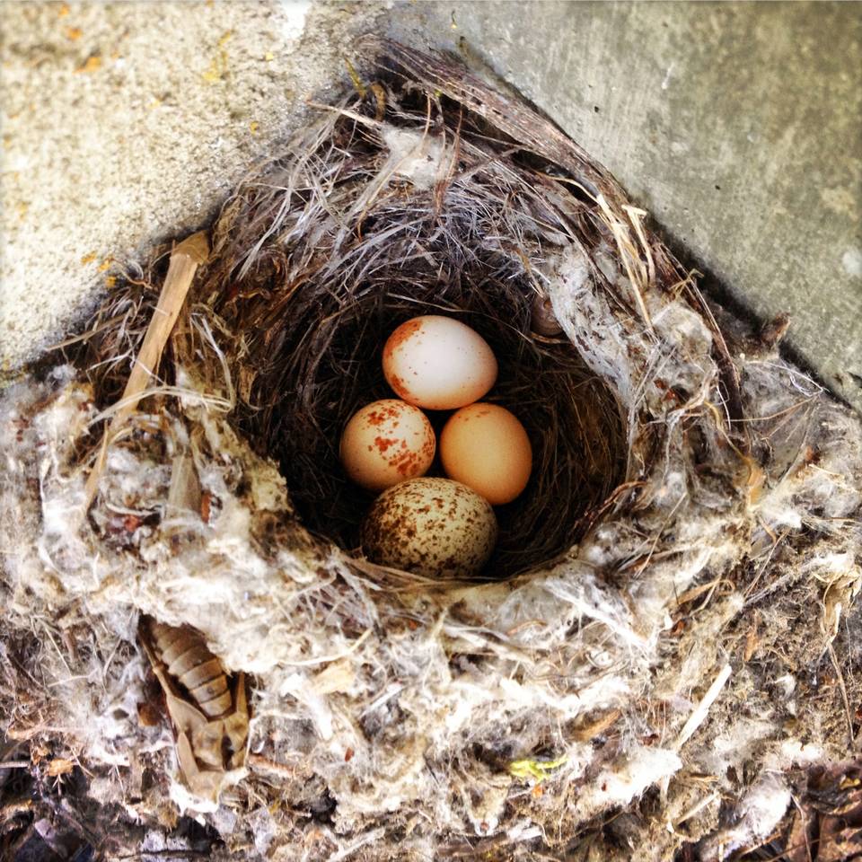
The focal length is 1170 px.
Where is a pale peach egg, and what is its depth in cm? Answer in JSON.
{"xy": [438, 363], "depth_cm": 19.3}
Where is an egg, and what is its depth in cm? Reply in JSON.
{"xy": [430, 529], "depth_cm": 17.9}
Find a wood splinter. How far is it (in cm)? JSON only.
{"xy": [152, 347], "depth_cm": 16.4}
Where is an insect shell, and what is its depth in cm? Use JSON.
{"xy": [198, 705], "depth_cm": 16.1}
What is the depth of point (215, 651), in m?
0.159
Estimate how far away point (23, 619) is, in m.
0.167
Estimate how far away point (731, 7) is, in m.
0.142
